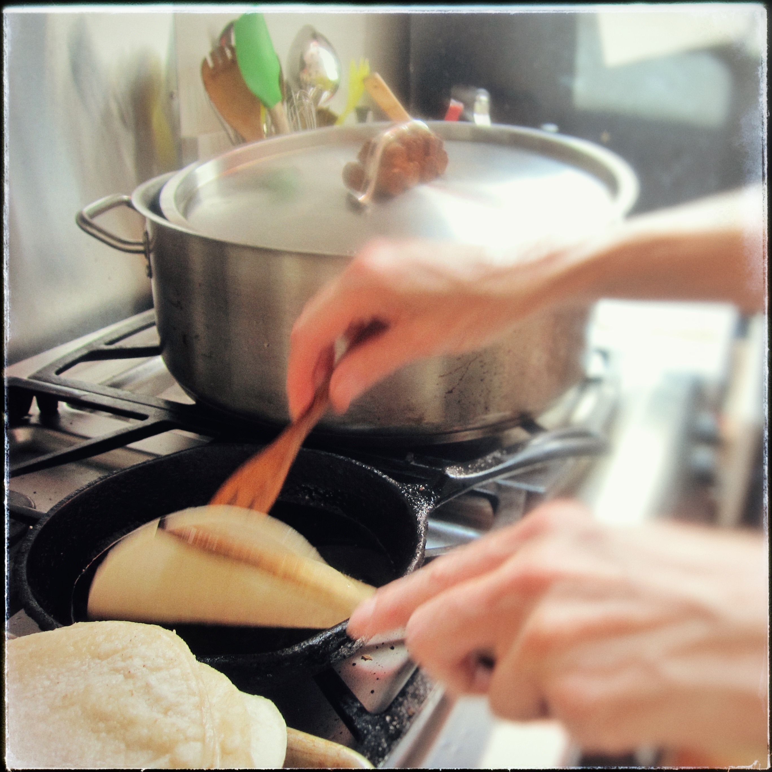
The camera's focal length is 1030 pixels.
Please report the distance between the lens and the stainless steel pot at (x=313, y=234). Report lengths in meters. 0.740 meters
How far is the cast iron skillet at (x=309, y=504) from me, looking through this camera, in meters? 0.709 meters
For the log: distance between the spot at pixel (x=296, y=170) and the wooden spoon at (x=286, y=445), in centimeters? 27.6 centimeters
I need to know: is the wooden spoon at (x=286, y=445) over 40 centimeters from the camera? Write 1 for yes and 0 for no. 1
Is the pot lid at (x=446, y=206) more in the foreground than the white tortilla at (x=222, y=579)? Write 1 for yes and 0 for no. 0
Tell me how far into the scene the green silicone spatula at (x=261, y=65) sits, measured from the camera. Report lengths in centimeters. 93.2 centimeters
